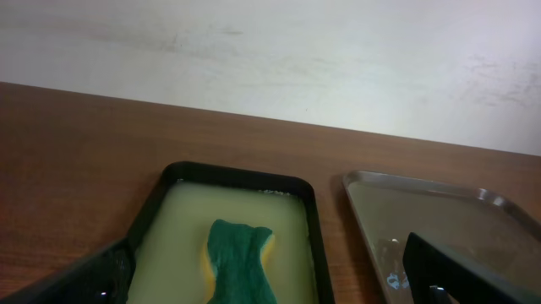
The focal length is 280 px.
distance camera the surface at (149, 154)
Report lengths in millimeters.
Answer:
I'd estimate 433 mm.
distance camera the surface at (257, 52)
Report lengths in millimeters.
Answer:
I'd estimate 575 mm.
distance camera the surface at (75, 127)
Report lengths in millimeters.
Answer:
I'd estimate 467 mm.
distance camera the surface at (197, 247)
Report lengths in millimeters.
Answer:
I'd estimate 287 mm.
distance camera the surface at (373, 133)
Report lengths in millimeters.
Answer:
I'd estimate 666 mm.
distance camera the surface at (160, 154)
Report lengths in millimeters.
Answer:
I'd estimate 436 mm.
